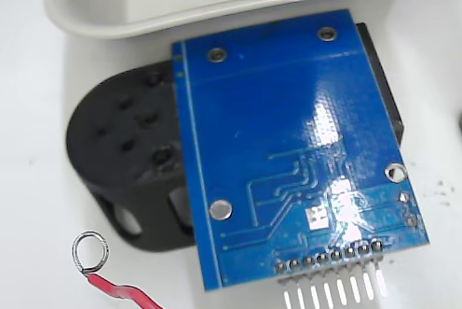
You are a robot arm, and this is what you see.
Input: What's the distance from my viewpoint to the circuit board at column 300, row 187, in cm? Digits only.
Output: 25.1
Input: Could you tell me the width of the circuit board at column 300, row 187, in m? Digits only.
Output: 0.086
